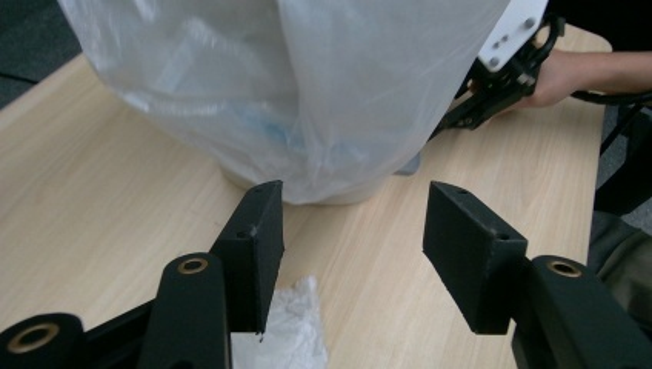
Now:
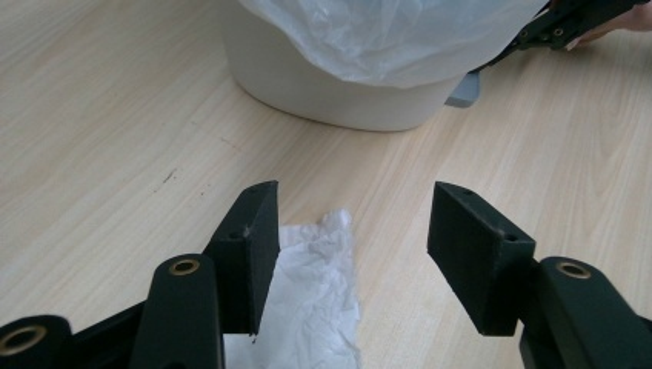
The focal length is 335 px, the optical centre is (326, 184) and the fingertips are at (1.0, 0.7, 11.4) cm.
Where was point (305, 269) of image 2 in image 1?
[284, 326]
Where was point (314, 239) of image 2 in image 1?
[289, 301]
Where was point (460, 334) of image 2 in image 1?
[406, 367]
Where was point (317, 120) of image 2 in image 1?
[289, 201]
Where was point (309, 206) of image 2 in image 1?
[286, 273]
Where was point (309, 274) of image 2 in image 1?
[287, 329]
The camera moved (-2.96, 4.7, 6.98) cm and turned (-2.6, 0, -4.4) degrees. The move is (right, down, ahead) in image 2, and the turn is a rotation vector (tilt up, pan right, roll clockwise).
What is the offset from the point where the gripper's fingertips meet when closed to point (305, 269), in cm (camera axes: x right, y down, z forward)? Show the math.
Match in image 1: (284, 326)
Lens distortion: small
Corrected for the turn = (284, 326) rotated by (2.6, 0, 4.4) degrees = (275, 305)
Shift in y = 305 - 269 = 36 px
Pixels from centre = 305 - 184 = 121 px
Depth = (focal length × move down - pixels from centre × move ahead) / shift = (335 × 4.7 - 121 × 6.98) / 36 = (1574.5 - 844.58) / 36 = 729.92 / 36 = 20.3 cm
Right of the camera = (x - centre x) × depth / focal length = (305 - 326) × 20.3 / 335 = -1.3 cm
Down from the camera = (y - centre y) × depth / focal length = (269 - 184) × 20.3 / 335 = 5.2 cm
From the fingertips = (right, down, depth) - fingertips = (-1.3, 5.2, 20.3) - (1.0, 0.7, 11.4) = (-2.3, 4.5, 8.9) cm
Between the fingers? no
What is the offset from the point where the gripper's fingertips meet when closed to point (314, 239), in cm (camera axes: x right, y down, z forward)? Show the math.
Match in image 1: (289, 301)
Lens distortion: small
Corrected for the turn = (289, 301) rotated by (2.6, 0, 4.4) degrees = (281, 281)
Shift in y = 281 - 239 = 42 px
Pixels from centre = 281 - 184 = 97 px
Depth = (focal length × move down - pixels from centre × move ahead) / shift = (335 × 4.7 - 97 × 6.98) / 42 = (1574.5 - 677.06) / 42 = 897.44 / 42 = 21.4 cm
Right of the camera = (x - centre x) × depth / focal length = (314 - 326) × 21.4 / 335 = -0.8 cm
Down from the camera = (y - centre y) × depth / focal length = (239 - 184) × 21.4 / 335 = 3.5 cm
From the fingertips = (right, down, depth) - fingertips = (-0.8, 3.5, 21.4) - (1.0, 0.7, 11.4) = (-1.8, 2.8, 10.0) cm
Between the fingers? no
